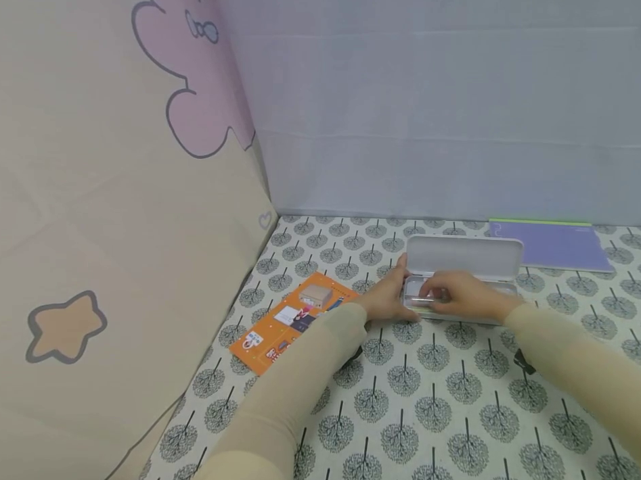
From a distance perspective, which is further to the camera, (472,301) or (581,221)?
(581,221)

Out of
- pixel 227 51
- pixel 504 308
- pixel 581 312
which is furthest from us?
pixel 227 51

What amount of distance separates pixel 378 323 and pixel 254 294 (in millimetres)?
259

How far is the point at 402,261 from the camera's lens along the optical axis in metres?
0.57

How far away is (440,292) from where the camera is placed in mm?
537

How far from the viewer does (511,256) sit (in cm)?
53.0

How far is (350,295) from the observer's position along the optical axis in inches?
23.68

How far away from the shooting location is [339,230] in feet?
2.50

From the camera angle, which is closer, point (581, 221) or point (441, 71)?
point (441, 71)

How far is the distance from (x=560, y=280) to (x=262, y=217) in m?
0.63

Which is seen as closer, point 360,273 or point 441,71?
point 441,71

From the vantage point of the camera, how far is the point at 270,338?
0.57 m

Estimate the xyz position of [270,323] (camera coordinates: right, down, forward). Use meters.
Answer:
(-0.088, 0.166, 0.593)

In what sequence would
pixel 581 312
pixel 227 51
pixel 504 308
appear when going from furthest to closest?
pixel 227 51 > pixel 581 312 > pixel 504 308

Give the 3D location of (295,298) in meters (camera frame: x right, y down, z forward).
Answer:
(-0.045, 0.124, 0.623)

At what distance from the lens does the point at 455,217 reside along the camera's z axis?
2.323ft

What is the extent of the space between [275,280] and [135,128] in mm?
373

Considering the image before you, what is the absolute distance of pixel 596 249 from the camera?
0.58 meters

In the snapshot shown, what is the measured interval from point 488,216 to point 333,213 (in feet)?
1.19

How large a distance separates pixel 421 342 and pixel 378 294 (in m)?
0.12

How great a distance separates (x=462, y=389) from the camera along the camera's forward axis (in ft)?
1.49

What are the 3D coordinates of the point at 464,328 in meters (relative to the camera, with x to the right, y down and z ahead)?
(0.244, 0.166, 0.521)

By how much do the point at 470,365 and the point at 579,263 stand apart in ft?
1.06
